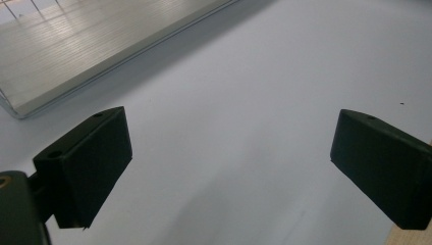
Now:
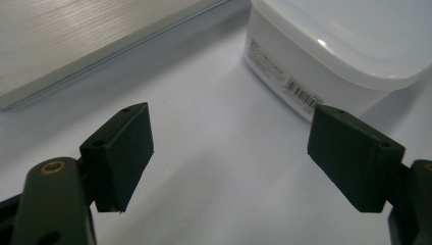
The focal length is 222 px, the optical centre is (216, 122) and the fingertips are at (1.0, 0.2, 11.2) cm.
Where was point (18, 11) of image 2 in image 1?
[32, 46]
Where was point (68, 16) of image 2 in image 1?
[70, 45]
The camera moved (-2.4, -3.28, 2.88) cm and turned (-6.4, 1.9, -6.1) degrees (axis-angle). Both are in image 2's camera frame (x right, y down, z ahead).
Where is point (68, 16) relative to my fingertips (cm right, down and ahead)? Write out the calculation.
Match in image 1: (70, 45)
Lens distortion: small
Without the rotation = (70, 45) rotated by (6.4, -1.9, 6.1) degrees = (62, -3)
Parallax in y = -3 − 16 = -19 px
Pixels from centre = -3 − 122 = -125 px
Depth = (focal length × move down − pixels from centre × move ahead) ÷ parallax = (222 × (-3.28) − (-125) × 2.88) ÷ (-19) = (-728.16 − (-360)) ÷ (-19) = -368.16 ÷ (-19) = 19.4 cm
Right of the camera ≈ -13.0 cm
Down from the camera ≈ -9.4 cm
Offset = (right, down, depth) − fingertips = (-13.0, -9.4, 19.4) − (1.0, 0.2, 11.2) = (-14.0, -9.6, 8.2) cm
If I closed now, would that point be between the fingertips? no
